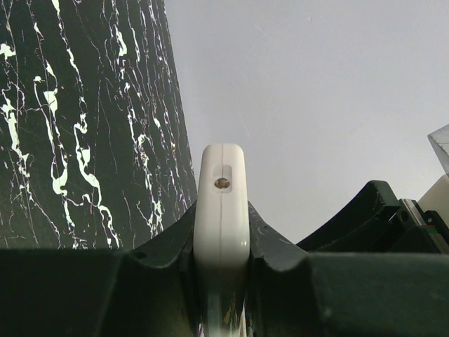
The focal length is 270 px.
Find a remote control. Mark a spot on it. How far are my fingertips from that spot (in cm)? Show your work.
Where the fingertips would meet: at (221, 206), depth ≈ 14.9 cm
Remote control: at (222, 210), depth ≈ 8.7 cm
Forward = object depth - fingertip depth = 8.7 - 14.9 = -6.2 cm
Right of the fingertips ≈ 0.1 cm
Down from the fingertips ≈ -0.7 cm
Distance = sqrt(forward^2 + right^2 + down^2) = sqrt((-6.2)^2 + 0.1^2 + (-0.7)^2) = 6.2 cm
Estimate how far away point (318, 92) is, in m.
0.68
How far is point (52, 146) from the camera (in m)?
0.24
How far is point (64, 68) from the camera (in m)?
0.27
